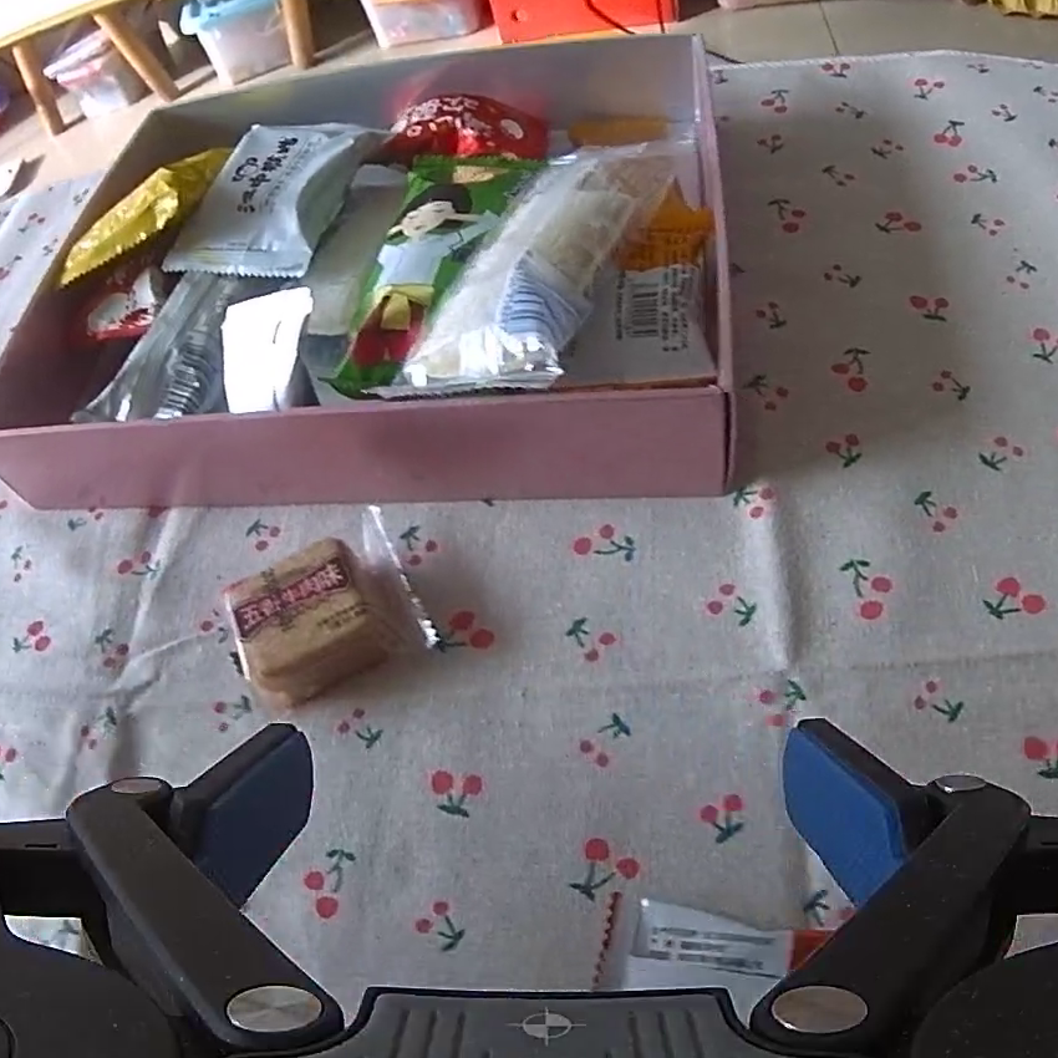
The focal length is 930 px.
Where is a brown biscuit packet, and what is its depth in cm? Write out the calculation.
Position in the image: (303, 620)
Endpoints: (284, 559), (346, 681)
Size in pixels = √((346 − 284)² + (681 − 559)²) = 137 px
True size ≈ 3.8 cm
Depth = focal length × true size ÷ size in pixels = 930 × 3.8 ÷ 137 = 25.8 cm
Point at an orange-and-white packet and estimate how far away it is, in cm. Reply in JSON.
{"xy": [702, 945], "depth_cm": 18.4}
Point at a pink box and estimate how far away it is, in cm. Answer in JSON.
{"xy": [346, 459], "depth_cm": 26.0}
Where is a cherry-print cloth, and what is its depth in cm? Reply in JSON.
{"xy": [985, 403], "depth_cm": 26.0}
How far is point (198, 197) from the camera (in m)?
0.317
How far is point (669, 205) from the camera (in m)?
0.281
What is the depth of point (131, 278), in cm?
31.6
